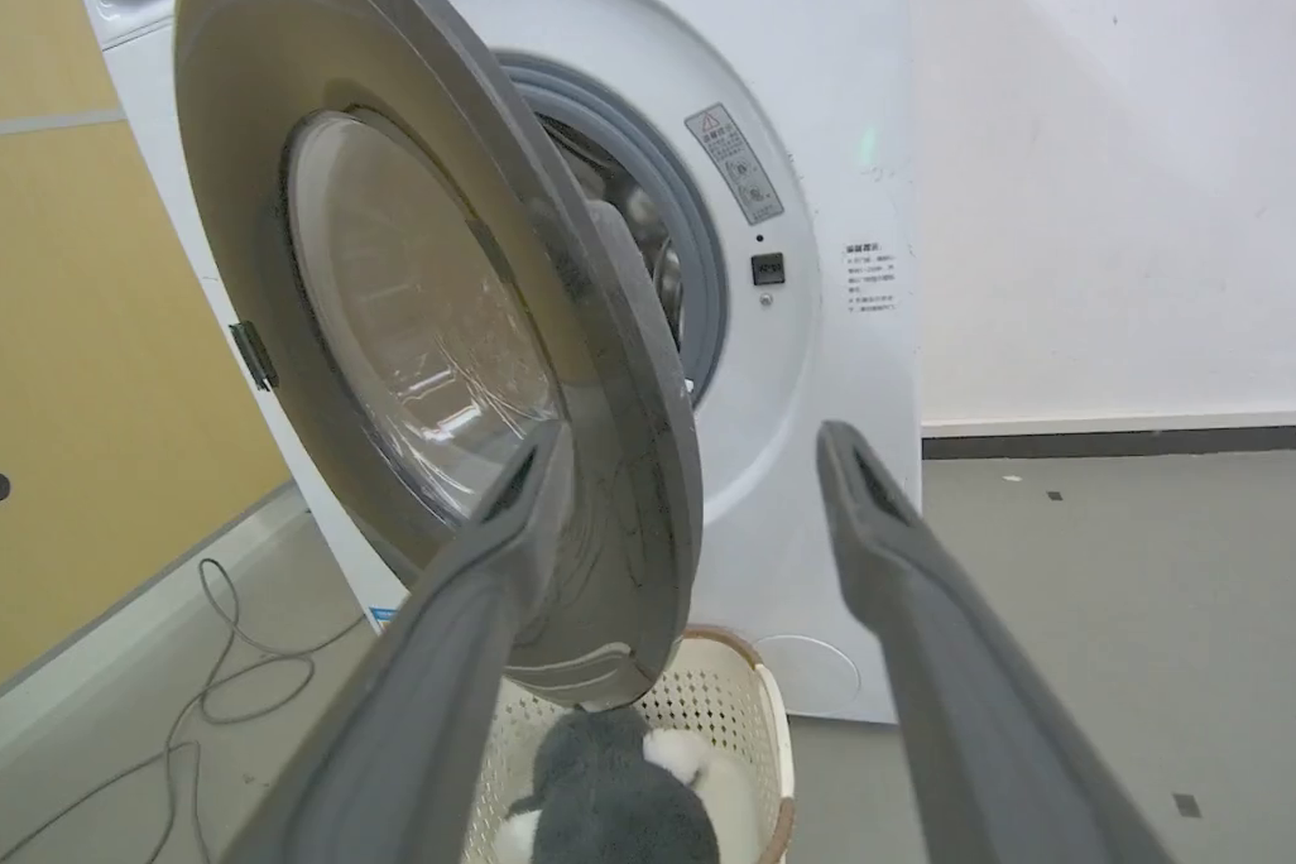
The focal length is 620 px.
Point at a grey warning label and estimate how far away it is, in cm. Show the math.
Pixel: (714, 129)
Edges: (702, 111), (771, 217)
Span in pixels = √((771 - 702)² + (217 - 111)²) = 126 px
Actual span ≈ 8.1 cm
Depth = focal length × actual span / span in pixels = 620 × 8.1 / 126 = 39.9 cm
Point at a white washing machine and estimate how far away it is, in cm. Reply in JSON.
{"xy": [748, 196], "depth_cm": 41.1}
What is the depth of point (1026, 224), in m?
0.802
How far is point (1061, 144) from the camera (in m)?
0.752
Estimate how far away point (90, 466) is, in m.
0.887
